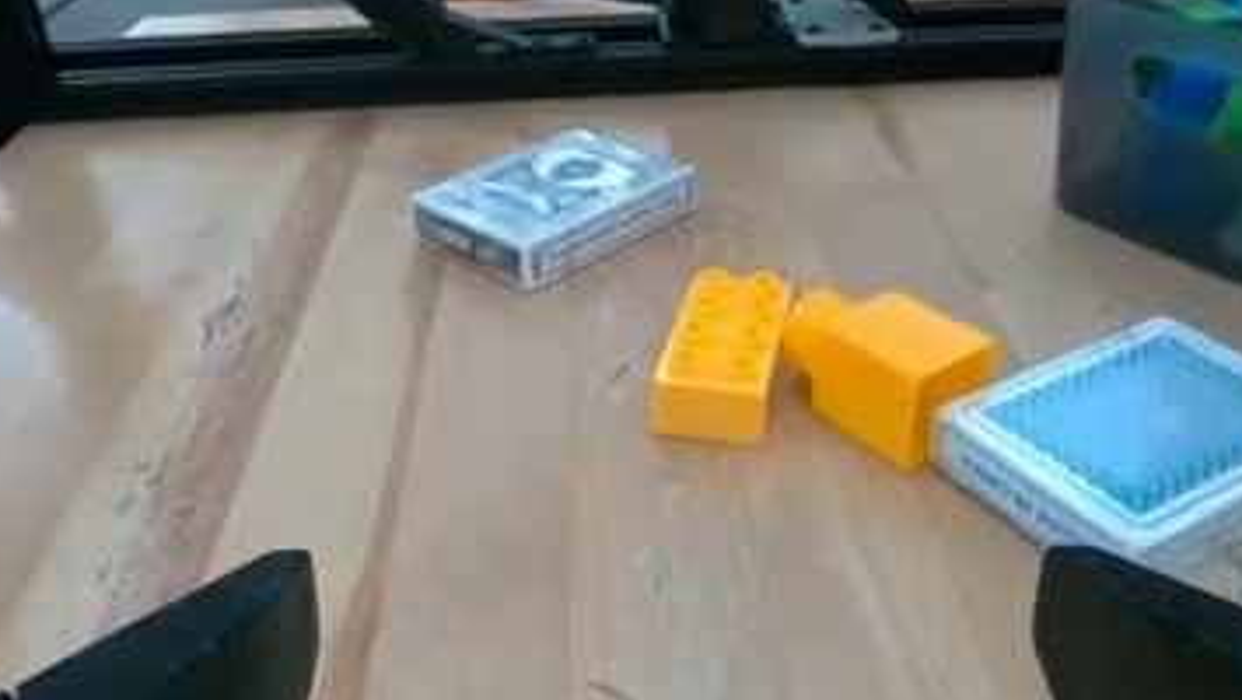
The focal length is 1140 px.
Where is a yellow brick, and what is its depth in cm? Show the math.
Location: (718, 358)
Edges: (668, 345), (774, 365)
Size in pixels = sqrt((774 - 668)^2 + (365 - 345)^2) = 108 px
Real size ≈ 3.1 cm
Depth = focal length * real size / size in pixels = 1140 * 3.1 / 108 = 32.7 cm
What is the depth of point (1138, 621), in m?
0.090
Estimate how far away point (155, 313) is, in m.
0.405
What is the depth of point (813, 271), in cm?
41.0
